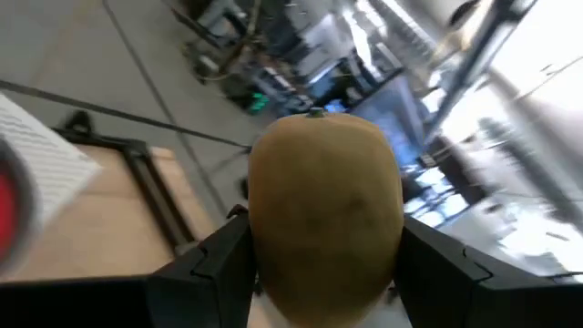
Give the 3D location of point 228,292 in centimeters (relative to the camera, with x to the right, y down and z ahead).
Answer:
(-1.5, 3.0, 6.9)

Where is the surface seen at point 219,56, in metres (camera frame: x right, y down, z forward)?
(-1.241, -1.850, 4.947)

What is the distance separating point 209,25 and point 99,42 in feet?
8.747

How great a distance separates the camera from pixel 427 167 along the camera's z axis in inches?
167.63

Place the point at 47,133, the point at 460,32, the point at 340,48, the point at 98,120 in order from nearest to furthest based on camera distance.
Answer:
the point at 47,133, the point at 98,120, the point at 460,32, the point at 340,48

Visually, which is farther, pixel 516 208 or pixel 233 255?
pixel 516 208

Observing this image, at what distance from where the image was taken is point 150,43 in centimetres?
362.0

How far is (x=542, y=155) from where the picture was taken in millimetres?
3475

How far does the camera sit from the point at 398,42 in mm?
4263

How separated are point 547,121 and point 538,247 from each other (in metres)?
1.807

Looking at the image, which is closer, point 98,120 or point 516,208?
point 98,120

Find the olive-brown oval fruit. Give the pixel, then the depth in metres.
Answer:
(325, 210), 0.082 metres

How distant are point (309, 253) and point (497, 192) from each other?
489.9 centimetres

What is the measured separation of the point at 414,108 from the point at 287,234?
113.4cm

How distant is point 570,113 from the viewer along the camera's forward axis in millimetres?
2896

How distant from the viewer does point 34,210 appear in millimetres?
231

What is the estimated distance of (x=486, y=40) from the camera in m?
1.804

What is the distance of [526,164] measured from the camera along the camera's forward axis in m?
3.718
